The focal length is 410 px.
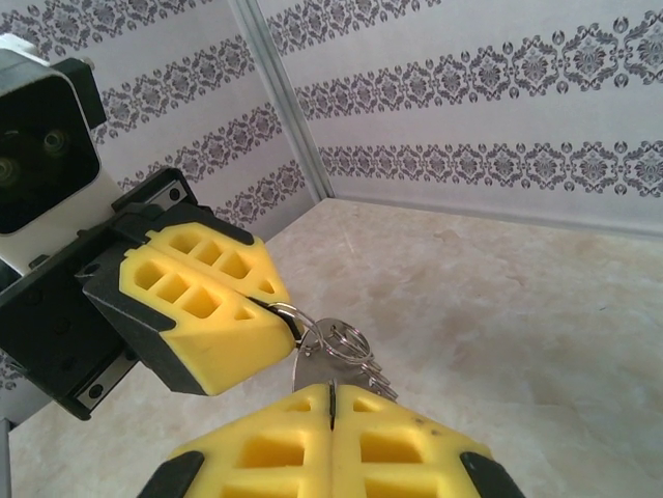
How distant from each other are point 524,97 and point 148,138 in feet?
1.997

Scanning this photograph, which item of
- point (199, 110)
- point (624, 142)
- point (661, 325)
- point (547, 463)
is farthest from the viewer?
point (199, 110)

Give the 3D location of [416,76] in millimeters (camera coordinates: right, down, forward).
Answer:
(130, -269, 617)

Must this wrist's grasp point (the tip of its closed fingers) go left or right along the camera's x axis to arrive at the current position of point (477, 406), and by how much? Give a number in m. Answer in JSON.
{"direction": "right", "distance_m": 0.136}

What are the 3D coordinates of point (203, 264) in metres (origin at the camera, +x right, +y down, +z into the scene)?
(-0.046, 0.004, 0.145)

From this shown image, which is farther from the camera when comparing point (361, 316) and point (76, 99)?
point (361, 316)

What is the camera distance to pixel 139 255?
146 mm

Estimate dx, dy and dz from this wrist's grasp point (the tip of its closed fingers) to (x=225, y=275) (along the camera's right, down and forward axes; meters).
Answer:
(-0.038, -0.028, 0.049)

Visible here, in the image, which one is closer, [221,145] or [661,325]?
[661,325]

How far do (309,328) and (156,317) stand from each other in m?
0.050

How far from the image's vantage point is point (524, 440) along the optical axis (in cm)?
34.0

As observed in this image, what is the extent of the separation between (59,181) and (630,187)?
1.894ft

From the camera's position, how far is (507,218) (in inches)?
24.97

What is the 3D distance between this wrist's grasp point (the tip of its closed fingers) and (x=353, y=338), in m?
0.055

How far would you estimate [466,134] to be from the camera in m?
0.613

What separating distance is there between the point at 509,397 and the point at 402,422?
0.355 metres

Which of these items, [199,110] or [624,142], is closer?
[624,142]

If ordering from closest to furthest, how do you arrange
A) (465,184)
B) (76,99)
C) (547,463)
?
1. (76,99)
2. (547,463)
3. (465,184)

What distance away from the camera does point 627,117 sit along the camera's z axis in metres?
0.450

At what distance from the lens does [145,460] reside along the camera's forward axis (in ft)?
1.555

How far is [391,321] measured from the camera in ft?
1.705

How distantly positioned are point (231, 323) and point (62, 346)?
72 millimetres

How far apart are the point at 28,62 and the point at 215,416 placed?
1.486 ft

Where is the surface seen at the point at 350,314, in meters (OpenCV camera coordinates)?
(0.026, 0.084, 0.559)

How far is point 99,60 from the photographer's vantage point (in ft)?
2.144

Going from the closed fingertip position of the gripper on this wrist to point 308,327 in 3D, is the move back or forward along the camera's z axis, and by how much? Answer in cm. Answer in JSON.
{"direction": "forward", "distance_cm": 5.1}

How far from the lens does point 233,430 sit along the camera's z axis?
0.231 feet
